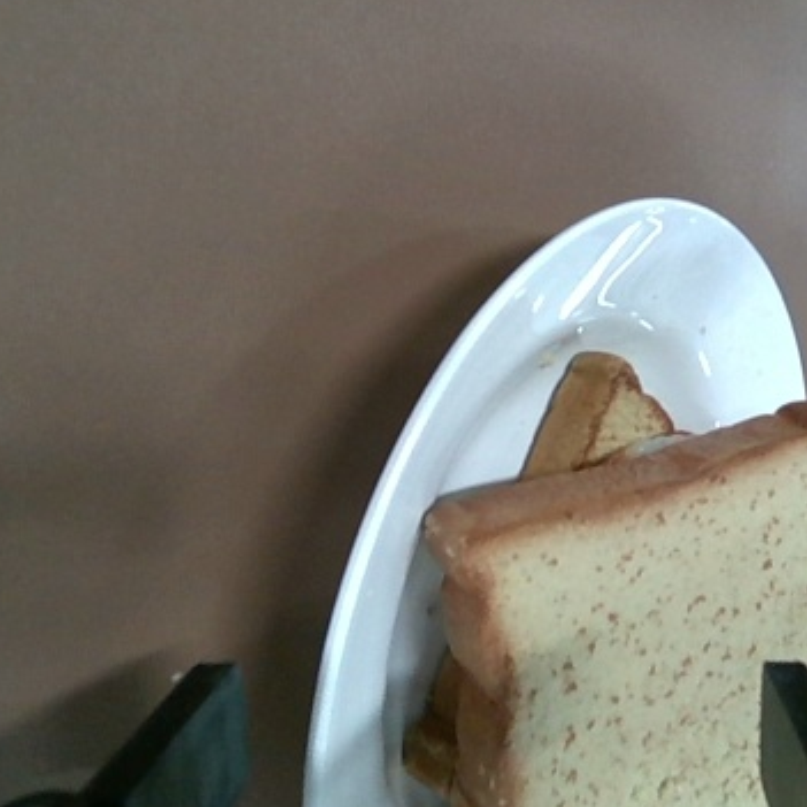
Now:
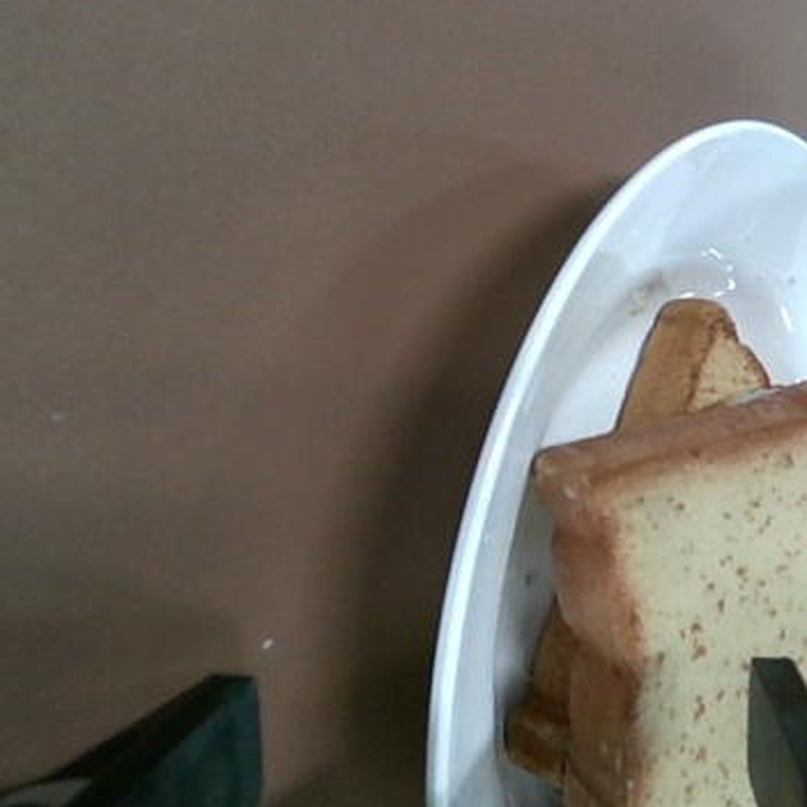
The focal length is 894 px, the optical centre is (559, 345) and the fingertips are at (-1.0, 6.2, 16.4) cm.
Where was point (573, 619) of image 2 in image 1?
[459, 655]
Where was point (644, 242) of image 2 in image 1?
[549, 308]
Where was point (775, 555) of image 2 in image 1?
[647, 601]
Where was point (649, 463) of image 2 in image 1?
[524, 524]
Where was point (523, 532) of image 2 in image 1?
[418, 572]
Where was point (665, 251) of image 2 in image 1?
[574, 311]
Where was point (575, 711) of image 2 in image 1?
[461, 735]
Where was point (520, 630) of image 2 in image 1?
[421, 654]
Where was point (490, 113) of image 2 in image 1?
[413, 189]
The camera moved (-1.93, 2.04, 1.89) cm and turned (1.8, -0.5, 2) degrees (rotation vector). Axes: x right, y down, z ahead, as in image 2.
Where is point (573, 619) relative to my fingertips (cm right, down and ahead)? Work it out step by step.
In image 1: (459, 655)
Lens distortion: small
With the camera's turn undone = (459, 655) rotated by (-1.8, 0.5, -2) degrees = (477, 690)
Shift in x = 477 - 573 = -96 px
Pixels from centre = 477 - 559 = -82 px
Depth = (focal length * move right - pixels from centre * move ahead) / shift = (894 * (-1.93) - (-82) * 1.89) / (-96) = (-1725.42 - (-154.98)) / (-96) = -1570.44 / (-96) = 16.4 cm
Right of the camera = (x - centre x) * depth / focal length = (573 - 559) * 16.4 / 894 = 0.3 cm
Down from the camera = (y - centre y) * depth / focal length = (619 - 345) * 16.4 / 894 = 5.0 cm
From the fingertips = (right, down, depth) - fingertips = (0.3, 5.0, 16.4) - (-1.0, 6.2, 16.4) = (1.3, -1.2, 0.0) cm
Between the fingers? maybe
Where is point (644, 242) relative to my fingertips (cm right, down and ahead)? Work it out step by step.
In image 1: (549, 308)
Lens distortion: small
With the camera's turn undone = (549, 308) rotated by (-1.8, 0.5, -2) degrees = (556, 336)
Shift in y = 336 - 242 = 94 px
Pixels from centre = 336 - 345 = -9 px
Depth = (focal length * move down - pixels from centre * move ahead) / shift = (894 * 2.04 - (-9) * 1.89) / 94 = (1823.76 - (-17.01)) / 94 = 1840.77 / 94 = 19.6 cm
Right of the camera = (x - centre x) * depth / focal length = (644 - 559) * 19.6 / 894 = 1.9 cm
Down from the camera = (y - centre y) * depth / focal length = (242 - 345) * 19.6 / 894 = -2.3 cm
From the fingertips = (right, down, depth) - fingertips = (1.9, -2.3, 19.6) - (-1.0, 6.2, 16.4) = (2.9, -8.5, 3.2) cm
Between the fingers? no
